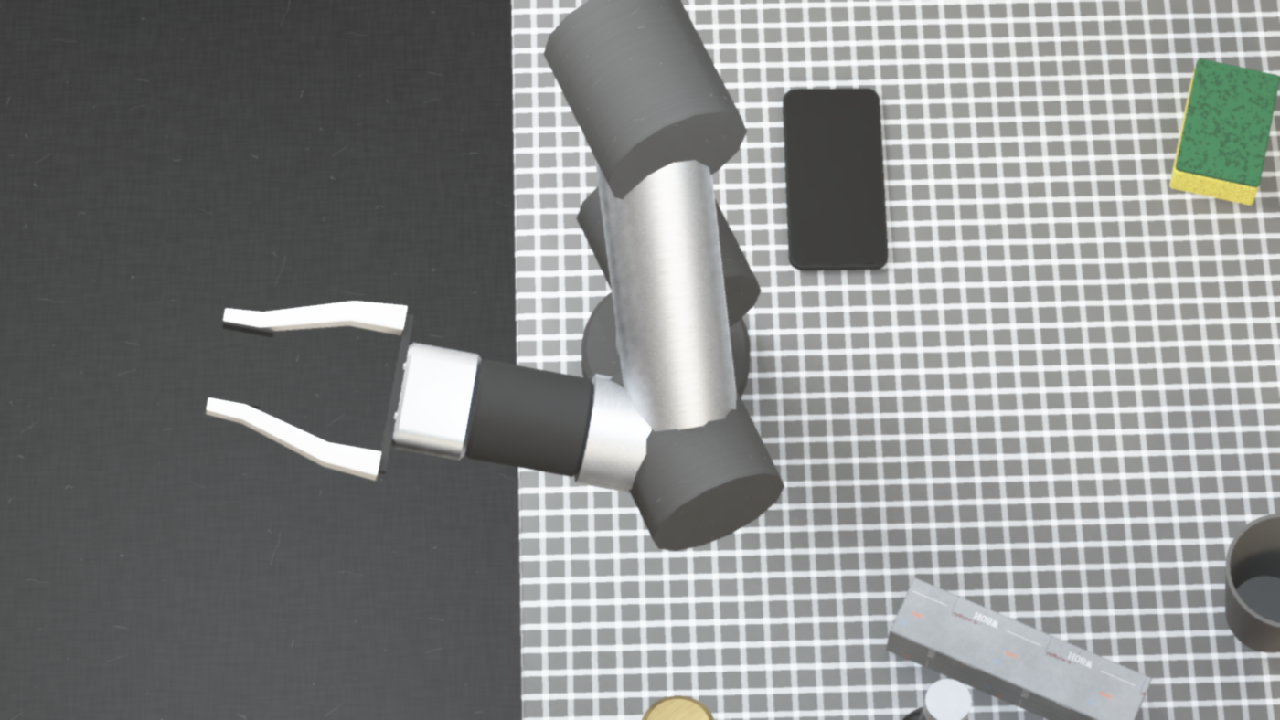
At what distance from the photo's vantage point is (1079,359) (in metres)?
2.58

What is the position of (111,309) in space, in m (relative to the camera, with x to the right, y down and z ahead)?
(-0.523, -0.050, 3.363)

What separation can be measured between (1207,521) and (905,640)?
25.7 cm

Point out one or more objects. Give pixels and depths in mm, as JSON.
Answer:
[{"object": "phone", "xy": [835, 179], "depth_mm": 2640}]

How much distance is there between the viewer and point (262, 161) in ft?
11.27

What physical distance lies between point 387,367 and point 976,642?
103.9cm

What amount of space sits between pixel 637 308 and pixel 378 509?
1.10 metres

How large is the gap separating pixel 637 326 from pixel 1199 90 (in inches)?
25.02

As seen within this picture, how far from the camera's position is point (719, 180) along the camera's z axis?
104.29 inches

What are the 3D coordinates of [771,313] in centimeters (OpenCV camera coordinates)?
(10.0, -3.5, 259.9)

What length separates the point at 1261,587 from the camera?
2500 millimetres

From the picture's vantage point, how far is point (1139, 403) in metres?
2.57

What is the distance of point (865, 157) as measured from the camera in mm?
2649

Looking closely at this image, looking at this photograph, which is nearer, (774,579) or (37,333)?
(774,579)

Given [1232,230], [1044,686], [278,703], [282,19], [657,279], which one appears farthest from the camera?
[282,19]

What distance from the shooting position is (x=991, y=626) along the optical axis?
2.45m

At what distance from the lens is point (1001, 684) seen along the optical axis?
8.006 ft

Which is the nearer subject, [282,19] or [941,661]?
[941,661]
